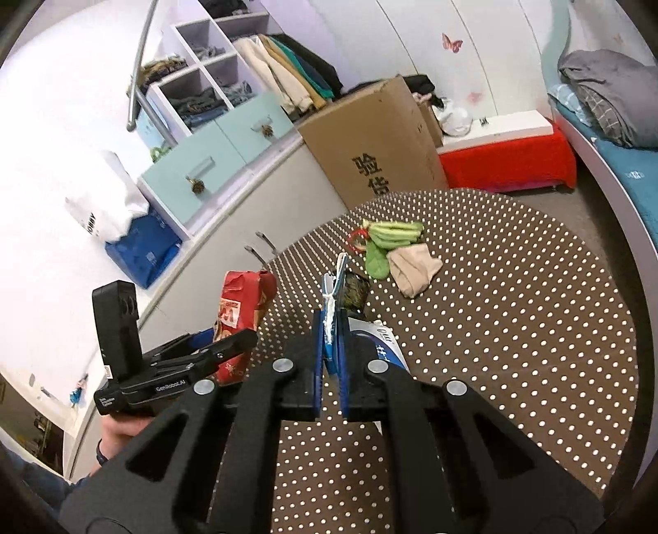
What's the camera depth reading for the point at x=440, y=314? -> Approx. 8.6 in
What is the depth value of the point at x=272, y=81? -> Approx. 38.4 in
Give the 3D distance separating the point at x=440, y=314 and the point at x=272, y=81. -> Approx. 47.9 in
Is the point at x=340, y=314 nearer than 2.3 in to the camera or not? (yes/no) -> No
